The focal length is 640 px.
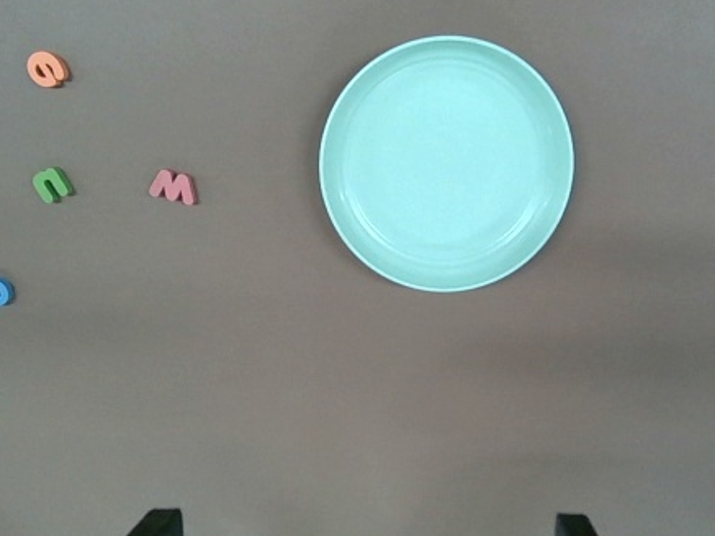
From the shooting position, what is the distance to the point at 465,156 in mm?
507

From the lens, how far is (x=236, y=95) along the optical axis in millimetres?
512

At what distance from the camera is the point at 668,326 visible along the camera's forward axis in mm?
544

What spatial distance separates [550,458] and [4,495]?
1.771ft

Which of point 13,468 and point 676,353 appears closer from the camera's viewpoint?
point 676,353

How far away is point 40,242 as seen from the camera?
1.842 ft

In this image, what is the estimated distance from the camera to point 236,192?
536 mm

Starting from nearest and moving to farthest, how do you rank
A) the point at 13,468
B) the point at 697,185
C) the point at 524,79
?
1. the point at 524,79
2. the point at 697,185
3. the point at 13,468

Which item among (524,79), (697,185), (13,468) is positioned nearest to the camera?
(524,79)

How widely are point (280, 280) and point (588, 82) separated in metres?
0.300

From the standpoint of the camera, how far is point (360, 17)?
1.601ft

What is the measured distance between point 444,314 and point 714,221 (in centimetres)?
24.4

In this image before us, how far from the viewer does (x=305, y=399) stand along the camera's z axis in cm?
59.1

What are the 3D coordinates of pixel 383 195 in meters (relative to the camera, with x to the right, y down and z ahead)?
(0.022, -0.059, 0.520)

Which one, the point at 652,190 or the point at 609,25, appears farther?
the point at 652,190

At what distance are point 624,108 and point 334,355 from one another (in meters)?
0.322

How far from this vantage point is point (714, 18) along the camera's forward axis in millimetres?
468

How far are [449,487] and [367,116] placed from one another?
36.2 cm

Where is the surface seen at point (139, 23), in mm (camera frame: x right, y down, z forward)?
(-163, -184, 502)

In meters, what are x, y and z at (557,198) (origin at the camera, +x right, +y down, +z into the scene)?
(0.160, -0.056, 0.497)

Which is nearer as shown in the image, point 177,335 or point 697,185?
point 697,185

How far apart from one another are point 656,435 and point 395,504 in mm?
265

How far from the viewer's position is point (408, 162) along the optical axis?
0.511m
